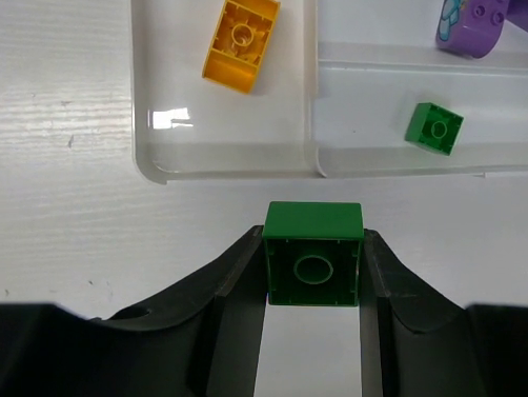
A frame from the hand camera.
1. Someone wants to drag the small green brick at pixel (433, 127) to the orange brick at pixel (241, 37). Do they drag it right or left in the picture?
Left.
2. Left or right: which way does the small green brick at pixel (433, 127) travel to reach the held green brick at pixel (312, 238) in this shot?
Left.
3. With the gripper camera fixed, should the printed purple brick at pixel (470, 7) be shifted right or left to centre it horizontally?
Left.
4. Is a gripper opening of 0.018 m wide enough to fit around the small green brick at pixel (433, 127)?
No.
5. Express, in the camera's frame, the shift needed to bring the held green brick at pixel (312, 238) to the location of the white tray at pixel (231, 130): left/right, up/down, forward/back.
Left 0.063 m, up 0.058 m, forward 0.168 m.
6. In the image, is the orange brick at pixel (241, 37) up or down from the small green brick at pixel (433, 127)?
Up.
